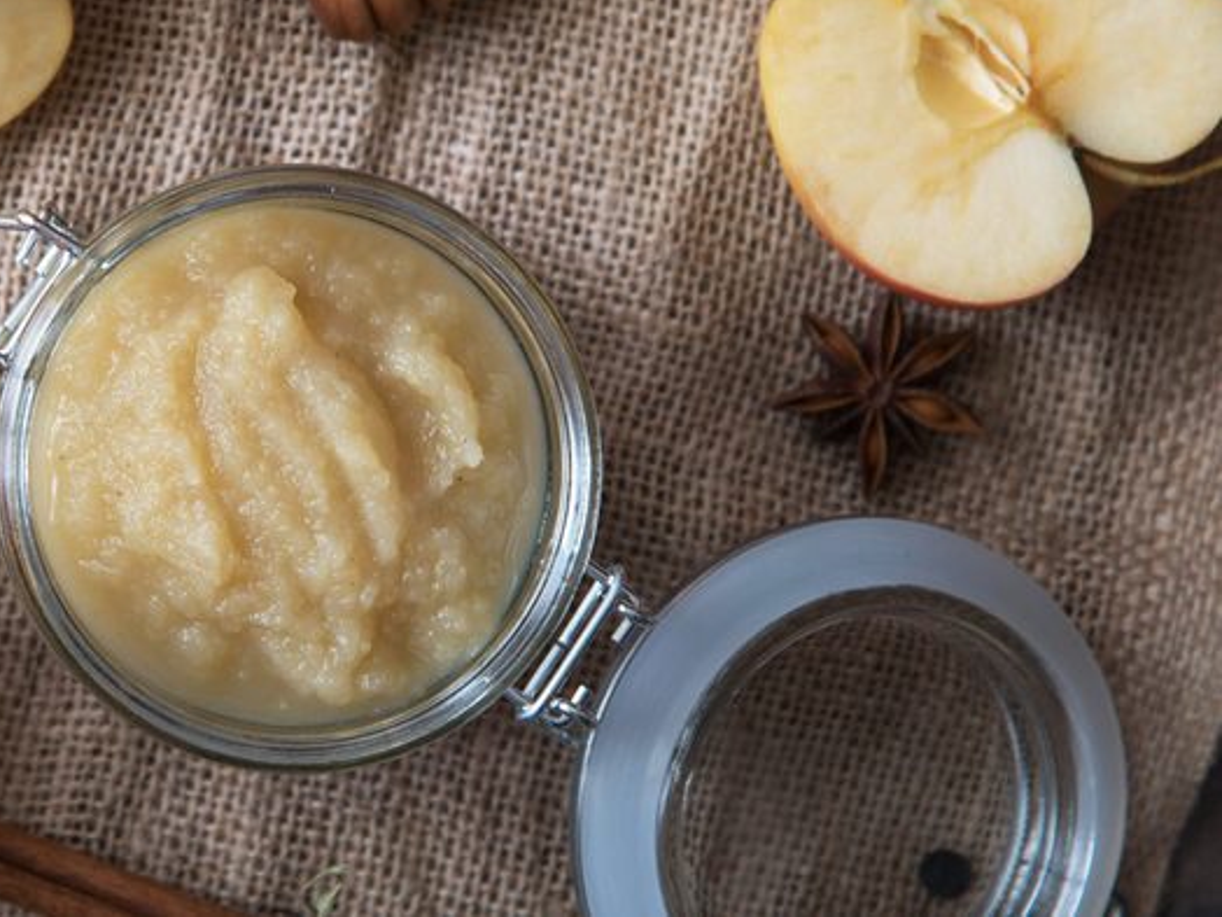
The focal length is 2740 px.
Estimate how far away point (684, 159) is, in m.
0.44
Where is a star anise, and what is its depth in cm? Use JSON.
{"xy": [880, 386], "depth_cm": 43.7}
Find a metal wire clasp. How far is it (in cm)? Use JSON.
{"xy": [31, 255], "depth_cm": 43.5}
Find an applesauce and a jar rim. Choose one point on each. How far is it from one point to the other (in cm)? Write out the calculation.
Applesauce: at (285, 465), depth ≈ 38.1 cm
Jar rim: at (556, 507), depth ≈ 39.7 cm
Difference in the image plane ≈ 3.9 cm
Depth difference = 39.7 - 38.1 = 1.6 cm
Distance = √(difference in the image plane² + depth difference²) = √(3.9² + 1.6²) = 4.2 cm
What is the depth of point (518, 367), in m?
0.40
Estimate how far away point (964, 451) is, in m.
0.45
